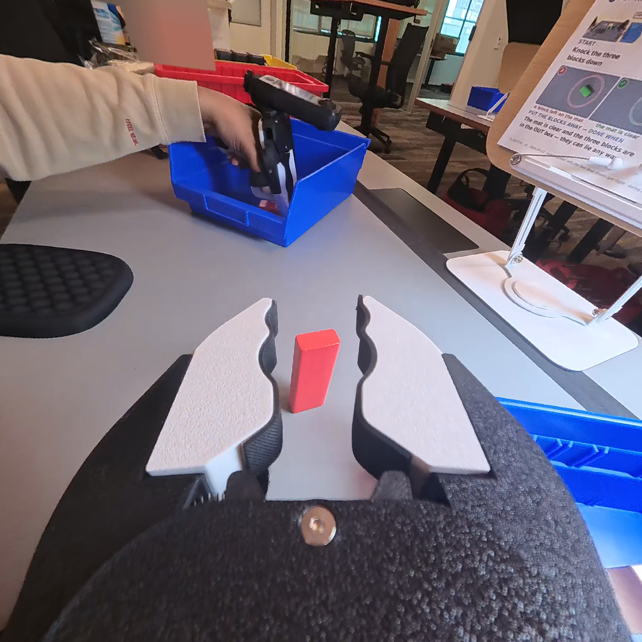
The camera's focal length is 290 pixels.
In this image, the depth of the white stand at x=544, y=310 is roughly 405 mm.
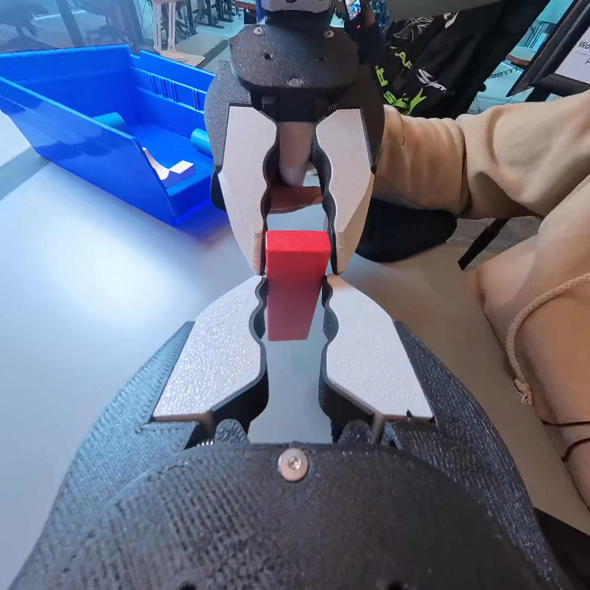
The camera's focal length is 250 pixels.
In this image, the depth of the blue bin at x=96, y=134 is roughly 235 mm.
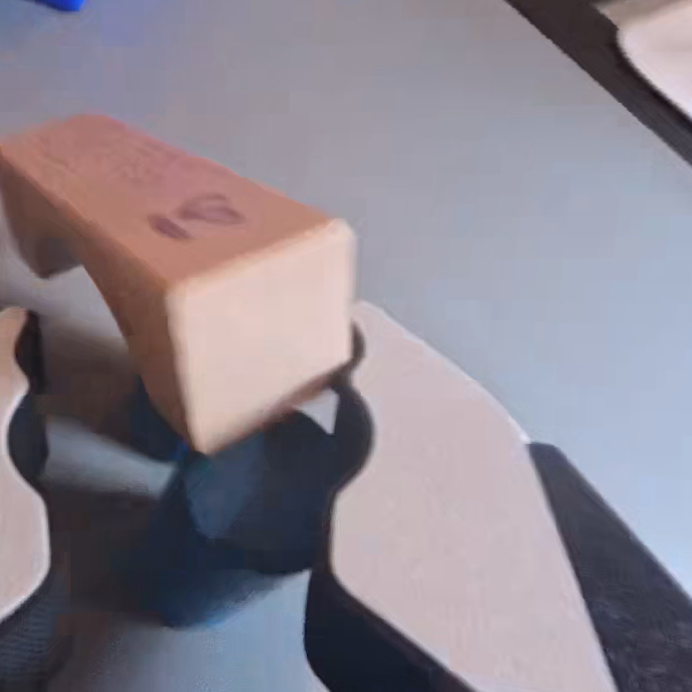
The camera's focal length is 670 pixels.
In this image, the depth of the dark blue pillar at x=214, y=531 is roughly 103 mm.
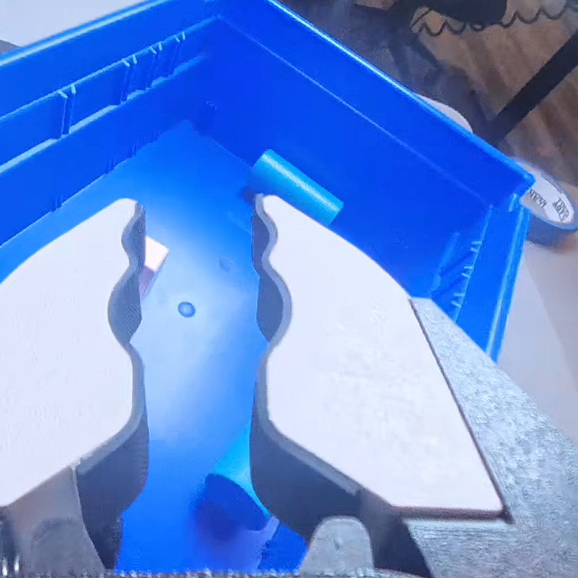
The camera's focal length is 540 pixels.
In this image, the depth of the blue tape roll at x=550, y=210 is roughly 577 mm.
